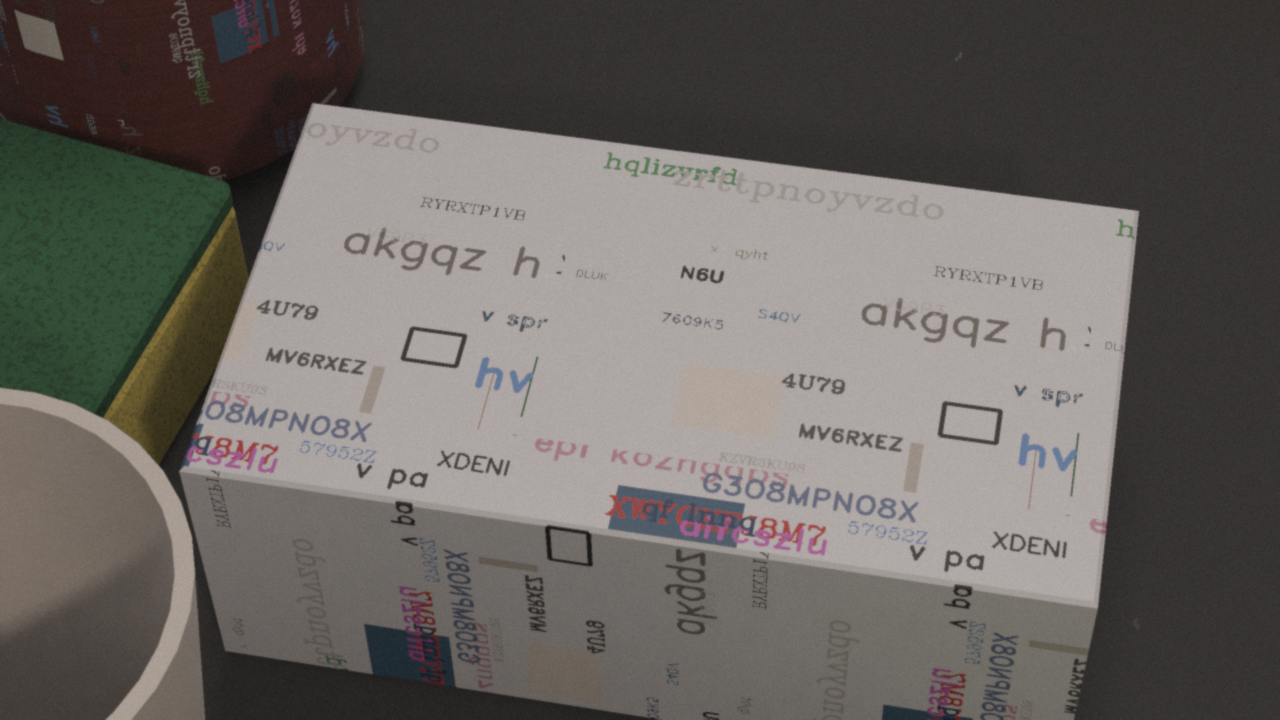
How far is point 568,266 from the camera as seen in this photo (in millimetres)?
511

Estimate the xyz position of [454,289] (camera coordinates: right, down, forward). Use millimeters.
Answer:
(-35, -13, 508)

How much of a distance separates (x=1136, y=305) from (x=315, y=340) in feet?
0.607

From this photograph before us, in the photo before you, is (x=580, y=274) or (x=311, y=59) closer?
(x=580, y=274)

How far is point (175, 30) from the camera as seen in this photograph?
22.13 inches

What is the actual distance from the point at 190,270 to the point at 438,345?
0.072 meters

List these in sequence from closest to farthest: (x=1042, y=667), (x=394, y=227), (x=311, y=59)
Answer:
(x=1042, y=667) → (x=394, y=227) → (x=311, y=59)

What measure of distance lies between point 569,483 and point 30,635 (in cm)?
9.7

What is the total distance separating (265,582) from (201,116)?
0.122m

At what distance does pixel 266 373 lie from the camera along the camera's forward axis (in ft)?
1.629

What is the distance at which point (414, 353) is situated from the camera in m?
0.499

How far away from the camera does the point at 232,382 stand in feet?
1.625

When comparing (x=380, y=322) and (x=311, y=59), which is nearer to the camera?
(x=380, y=322)

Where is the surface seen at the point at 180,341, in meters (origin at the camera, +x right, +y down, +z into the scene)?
(-0.093, -0.004, 0.551)

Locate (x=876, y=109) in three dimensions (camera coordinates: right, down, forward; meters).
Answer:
(0.054, -0.057, 0.619)

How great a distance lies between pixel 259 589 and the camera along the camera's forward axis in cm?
51.1

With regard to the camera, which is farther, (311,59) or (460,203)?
(311,59)

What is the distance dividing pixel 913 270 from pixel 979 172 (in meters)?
0.104

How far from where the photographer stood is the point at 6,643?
1.555 feet

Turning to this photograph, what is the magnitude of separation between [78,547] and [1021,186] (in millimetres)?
244

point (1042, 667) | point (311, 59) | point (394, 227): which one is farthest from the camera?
point (311, 59)

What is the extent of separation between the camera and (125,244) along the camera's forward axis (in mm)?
546

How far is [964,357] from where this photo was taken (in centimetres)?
49.6
